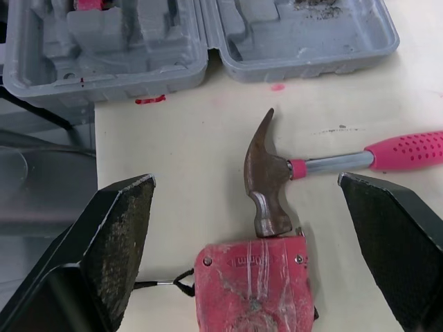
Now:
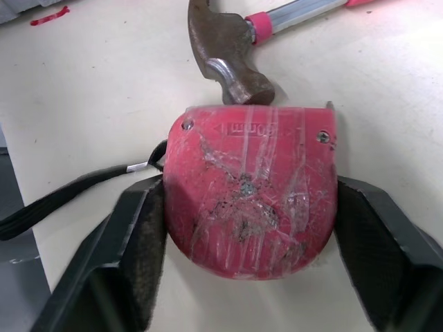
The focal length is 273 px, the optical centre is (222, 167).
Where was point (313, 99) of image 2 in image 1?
[317, 237]
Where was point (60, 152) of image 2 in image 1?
hidden
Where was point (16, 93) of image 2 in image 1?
[112, 157]
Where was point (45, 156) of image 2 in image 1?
hidden
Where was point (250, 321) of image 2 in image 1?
out of view
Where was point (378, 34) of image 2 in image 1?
hidden
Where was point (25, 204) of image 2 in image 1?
hidden
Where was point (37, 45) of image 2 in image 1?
[135, 121]
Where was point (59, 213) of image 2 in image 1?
hidden
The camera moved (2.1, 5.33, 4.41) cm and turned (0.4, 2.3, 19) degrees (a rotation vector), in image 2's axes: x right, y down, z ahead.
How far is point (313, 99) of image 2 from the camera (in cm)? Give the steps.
Same point in image 1: (317, 237)
Lens distortion: small
Corrected for the turn = (317, 237) rotated by (-0.4, -2.3, -19) degrees = (323, 205)
Disparity in y = 205 - 99 = 106 px
Pixels from centre = 205 - 167 = 38 px
Depth = (focal length * move down - pixels from centre * move ahead) / disparity = (273 * 5.33 - 38 * 4.41) / 106 = (1455.09 - 167.58) / 106 = 1287.51 / 106 = 12.1 cm
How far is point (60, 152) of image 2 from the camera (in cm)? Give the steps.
Same point in image 1: hidden, so can't triangulate
Depth ≈ 11.4 cm
